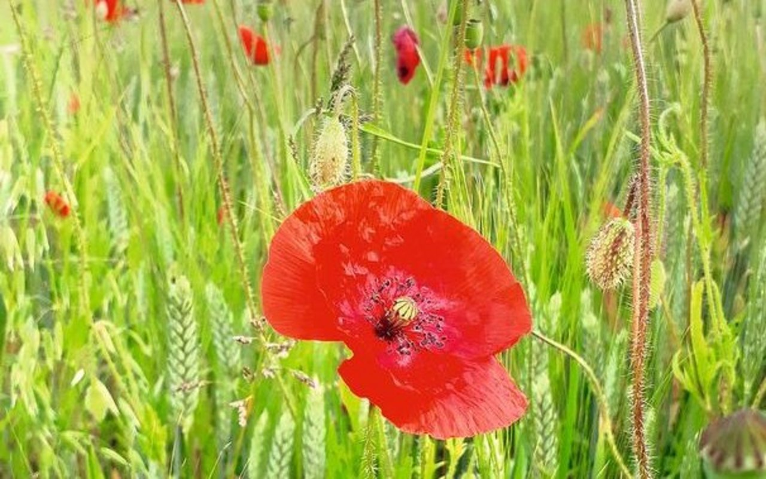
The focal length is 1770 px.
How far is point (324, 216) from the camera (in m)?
0.418
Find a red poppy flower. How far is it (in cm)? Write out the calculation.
Pixel: (401, 305)
Opposite edges: (295, 211), (521, 413)
Span in the image = √((521 - 295)² + (413 - 211)²) = 303 px
Physical span ≈ 7.2 cm
Distance from the camera = focal length · physical span / span in the image = 1770 · 7.2 / 303 = 42.1 cm
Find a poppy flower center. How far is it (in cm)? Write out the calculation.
Pixel: (404, 315)
Opposite edges: (373, 287), (441, 348)
Span in the image = √((441 - 373)² + (348 - 287)²) = 91 px
Physical span ≈ 2.3 cm
Distance from the camera = focal length · physical span / span in the image = 1770 · 2.3 / 91 = 44.7 cm
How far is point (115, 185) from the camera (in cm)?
70.6
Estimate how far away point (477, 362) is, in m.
0.430
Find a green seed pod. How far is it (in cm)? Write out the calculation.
Pixel: (330, 155)
Opposite edges: (324, 188), (336, 117)
Span in the image = √((336 - 324)² + (188 - 117)²) = 72 px
Physical span ≈ 1.8 cm
Distance from the camera = focal length · physical span / span in the image = 1770 · 1.8 / 72 = 44.2 cm
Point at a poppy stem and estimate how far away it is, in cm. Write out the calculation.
Pixel: (598, 393)
Opposite edges: (535, 330), (631, 476)
Span in the image = √((631 - 535)² + (476 - 330)²) = 175 px
Physical span ≈ 4.7 cm
Distance from the camera = focal length · physical span / span in the image = 1770 · 4.7 / 175 = 47.5 cm
